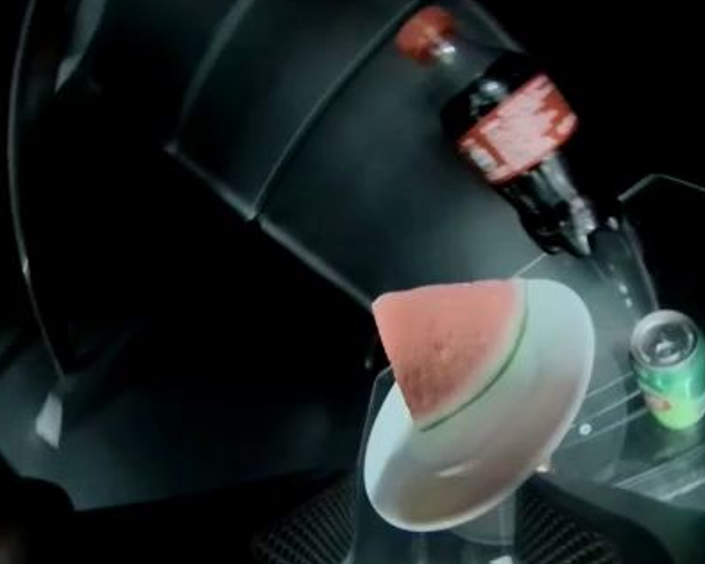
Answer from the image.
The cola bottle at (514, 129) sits 4 in from the camera.
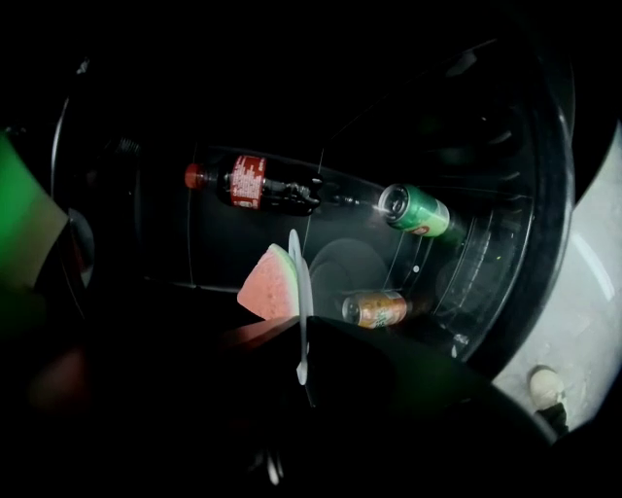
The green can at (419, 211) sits 7 in from the camera.
